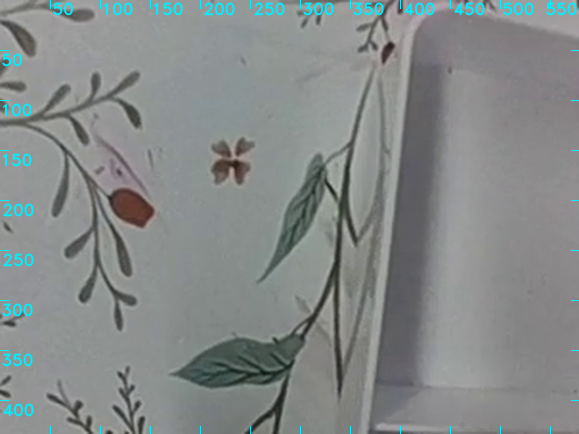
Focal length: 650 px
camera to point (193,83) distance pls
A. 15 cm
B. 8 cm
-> A
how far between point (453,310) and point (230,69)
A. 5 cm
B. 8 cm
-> B
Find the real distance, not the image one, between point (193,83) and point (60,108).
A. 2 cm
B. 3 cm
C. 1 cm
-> B
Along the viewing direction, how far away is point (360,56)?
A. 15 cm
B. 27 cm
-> A
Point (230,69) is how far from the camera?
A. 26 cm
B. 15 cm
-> B
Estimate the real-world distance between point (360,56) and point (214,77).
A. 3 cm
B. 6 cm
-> A
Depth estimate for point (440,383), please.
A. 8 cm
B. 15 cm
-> B
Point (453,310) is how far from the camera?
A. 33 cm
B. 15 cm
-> B
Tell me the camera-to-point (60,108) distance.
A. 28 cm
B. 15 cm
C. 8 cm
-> B
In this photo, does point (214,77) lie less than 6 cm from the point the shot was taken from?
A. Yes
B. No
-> B
